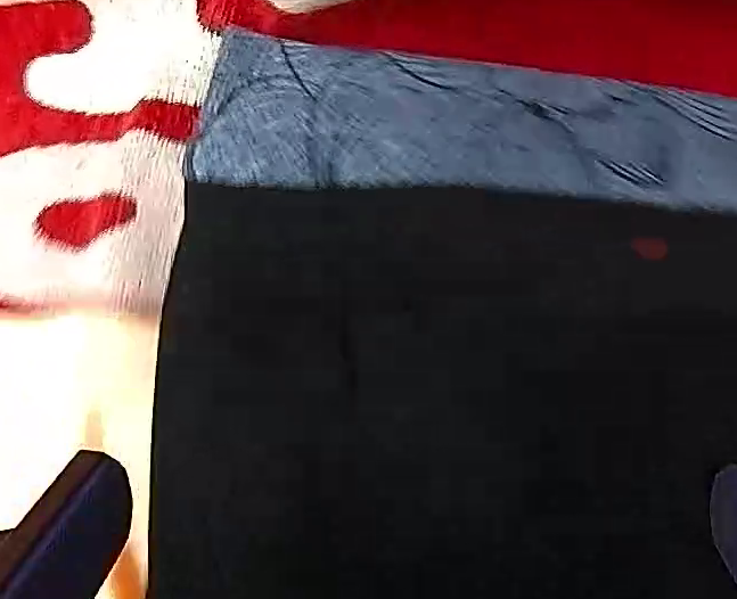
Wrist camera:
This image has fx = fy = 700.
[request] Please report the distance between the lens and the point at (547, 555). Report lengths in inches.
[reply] about 7 in
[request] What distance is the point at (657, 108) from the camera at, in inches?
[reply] about 8 in
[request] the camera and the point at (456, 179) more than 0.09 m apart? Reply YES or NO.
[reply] YES
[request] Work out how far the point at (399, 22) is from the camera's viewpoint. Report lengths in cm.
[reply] about 21 cm
